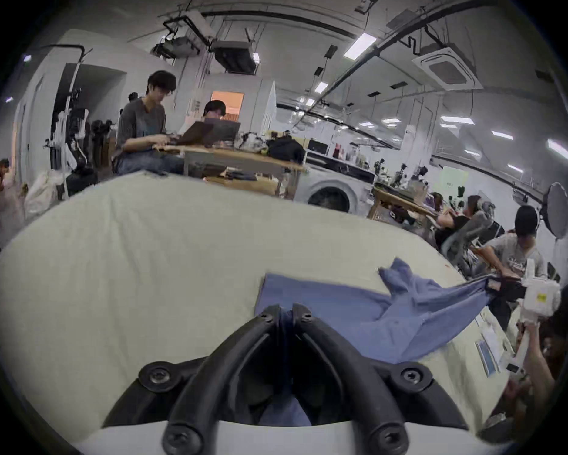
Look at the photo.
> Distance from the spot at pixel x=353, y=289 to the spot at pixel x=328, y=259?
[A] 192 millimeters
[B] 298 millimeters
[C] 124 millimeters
C
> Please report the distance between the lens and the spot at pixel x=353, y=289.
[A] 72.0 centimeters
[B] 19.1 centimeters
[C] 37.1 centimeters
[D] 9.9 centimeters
C
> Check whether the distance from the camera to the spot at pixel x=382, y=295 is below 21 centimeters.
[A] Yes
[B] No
B
